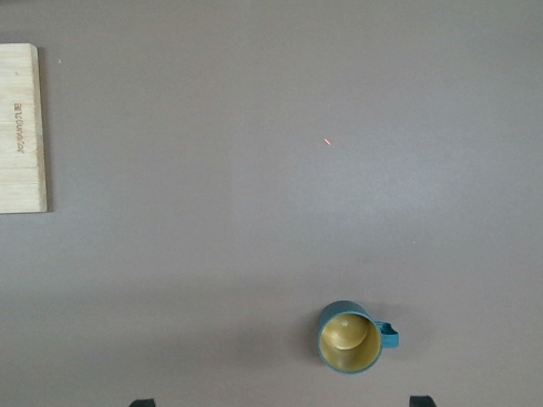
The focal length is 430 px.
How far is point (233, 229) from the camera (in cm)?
62.8
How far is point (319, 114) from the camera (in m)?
0.616
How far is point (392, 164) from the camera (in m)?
0.620
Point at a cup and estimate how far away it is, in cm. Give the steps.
Location: (351, 341)
Edge pixels: (319, 320), (378, 357)
Apparent size = sqrt((378 - 319)^2 + (357 - 320)^2) = 70 px
True size ≈ 9.7 cm
Depth = focal length * true size / apparent size = 430 * 9.7 / 70 = 59.6 cm
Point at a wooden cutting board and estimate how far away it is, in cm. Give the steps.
Location: (2, 181)
Edge pixels: (0, 44), (0, 212)
Apparent size = 212 - 44 = 168 px
True size ≈ 23.4 cm
Depth = focal length * true size / apparent size = 430 * 23.4 / 168 = 59.9 cm
